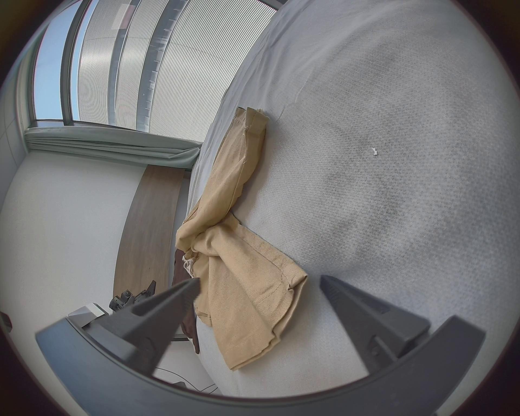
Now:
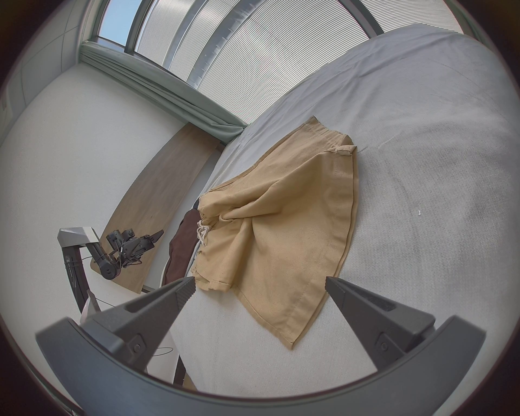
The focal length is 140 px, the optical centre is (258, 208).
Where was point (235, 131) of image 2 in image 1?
[193, 154]
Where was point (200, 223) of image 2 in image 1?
[184, 258]
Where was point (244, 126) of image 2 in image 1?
[200, 145]
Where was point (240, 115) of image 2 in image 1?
[194, 137]
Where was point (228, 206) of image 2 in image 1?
[193, 235]
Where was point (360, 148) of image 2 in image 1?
[278, 114]
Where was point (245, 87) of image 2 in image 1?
[184, 109]
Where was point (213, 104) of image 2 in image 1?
[162, 138]
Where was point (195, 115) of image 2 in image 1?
[150, 155]
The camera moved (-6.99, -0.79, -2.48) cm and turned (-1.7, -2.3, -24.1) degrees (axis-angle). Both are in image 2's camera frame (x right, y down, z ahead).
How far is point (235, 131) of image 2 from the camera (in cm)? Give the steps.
Match in image 1: (193, 154)
Lens distortion: too large to triangulate
Estimated depth ~ 117.5 cm
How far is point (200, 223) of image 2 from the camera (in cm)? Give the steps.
Match in image 1: (184, 258)
Lens distortion: too large to triangulate
Estimated depth ~ 43.3 cm
